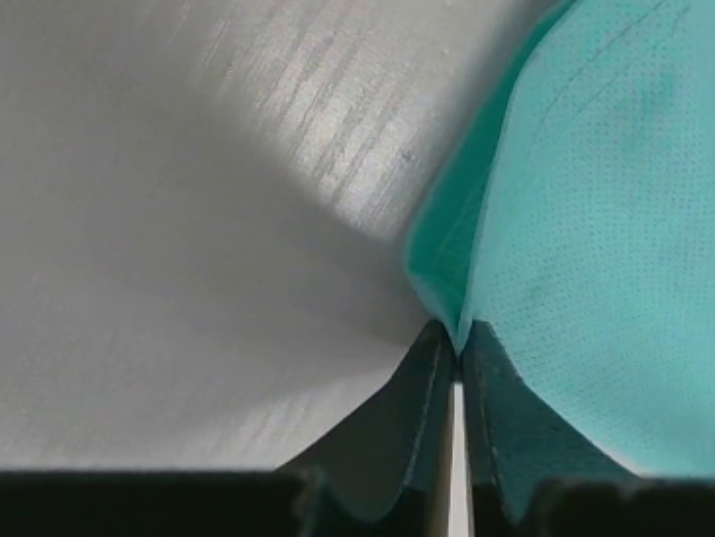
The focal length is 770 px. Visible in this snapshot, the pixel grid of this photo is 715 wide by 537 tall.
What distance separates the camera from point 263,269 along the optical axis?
137 mm

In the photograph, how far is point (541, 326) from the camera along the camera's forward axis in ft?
0.508

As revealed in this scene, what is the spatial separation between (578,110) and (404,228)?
4.0 cm

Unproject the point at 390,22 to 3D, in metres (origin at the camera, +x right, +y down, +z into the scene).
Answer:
(0.006, -0.041, 0.127)

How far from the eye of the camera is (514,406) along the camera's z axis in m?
0.097

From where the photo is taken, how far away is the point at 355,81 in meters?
0.129

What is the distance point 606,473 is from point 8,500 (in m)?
0.058

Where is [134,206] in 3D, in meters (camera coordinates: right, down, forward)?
(-0.035, -0.010, 0.126)

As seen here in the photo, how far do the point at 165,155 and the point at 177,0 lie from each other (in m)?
0.024

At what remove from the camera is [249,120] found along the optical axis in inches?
4.98

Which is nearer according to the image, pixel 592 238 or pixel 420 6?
pixel 420 6

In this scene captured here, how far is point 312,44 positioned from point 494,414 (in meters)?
0.067

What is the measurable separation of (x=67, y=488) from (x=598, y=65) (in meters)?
0.127

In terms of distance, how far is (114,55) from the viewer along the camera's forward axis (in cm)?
11.8

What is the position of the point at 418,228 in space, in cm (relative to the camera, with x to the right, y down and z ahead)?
(1.1, -0.7, 13.9)

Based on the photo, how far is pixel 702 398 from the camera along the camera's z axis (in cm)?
17.5

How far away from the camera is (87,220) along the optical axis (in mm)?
125

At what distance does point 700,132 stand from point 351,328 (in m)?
0.080

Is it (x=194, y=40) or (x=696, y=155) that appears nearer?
(x=194, y=40)

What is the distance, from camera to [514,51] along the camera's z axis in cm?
13.5
